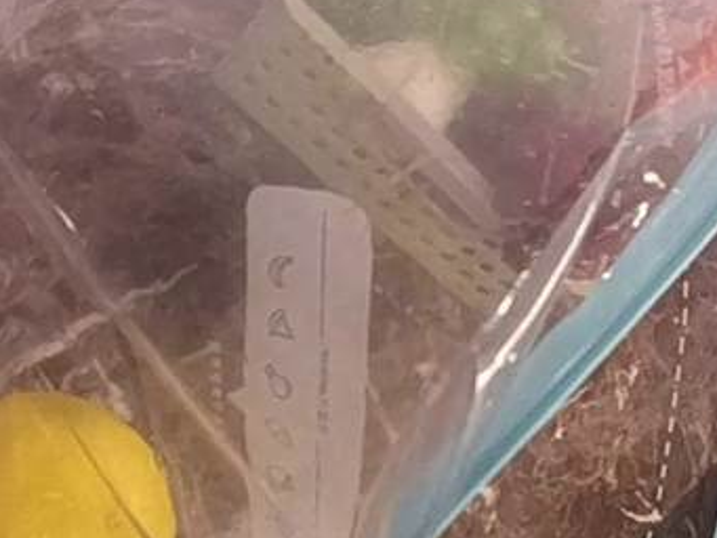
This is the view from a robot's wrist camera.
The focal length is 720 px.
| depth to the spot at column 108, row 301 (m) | 0.274 |
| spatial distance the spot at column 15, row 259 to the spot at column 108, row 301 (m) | 0.041 |
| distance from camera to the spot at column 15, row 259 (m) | 0.259 |
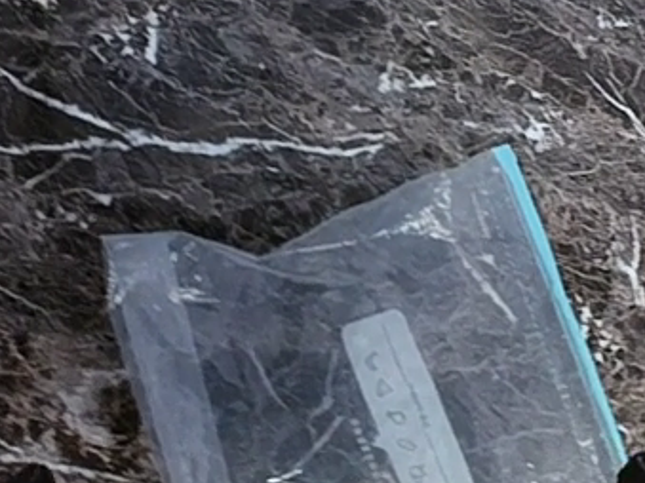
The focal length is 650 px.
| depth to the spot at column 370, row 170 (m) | 0.378 |
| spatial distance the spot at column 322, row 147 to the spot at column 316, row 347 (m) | 0.116 |
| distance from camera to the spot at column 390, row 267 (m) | 0.360 |
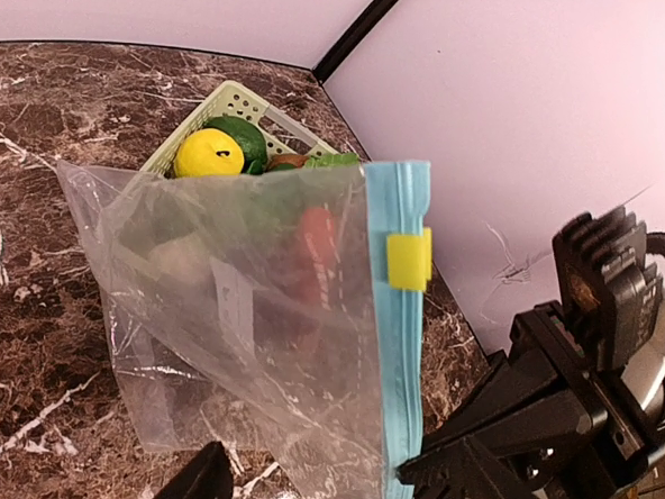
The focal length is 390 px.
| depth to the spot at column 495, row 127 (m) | 0.629 |
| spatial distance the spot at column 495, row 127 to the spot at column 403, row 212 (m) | 0.638 |
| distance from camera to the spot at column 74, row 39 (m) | 0.441 |
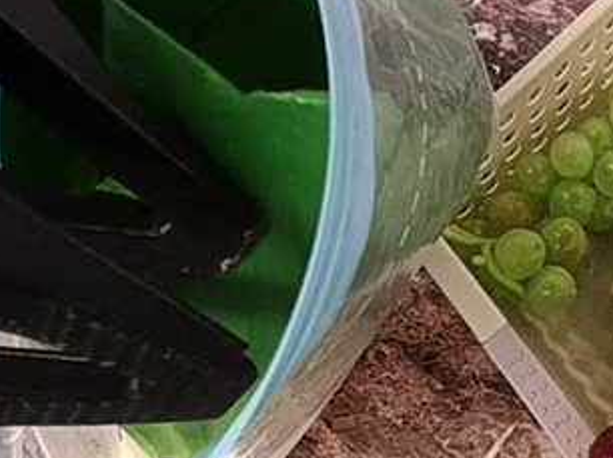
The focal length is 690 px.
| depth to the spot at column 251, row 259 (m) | 0.122 |
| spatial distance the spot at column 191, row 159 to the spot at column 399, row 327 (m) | 0.224 |
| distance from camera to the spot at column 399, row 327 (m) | 0.314 |
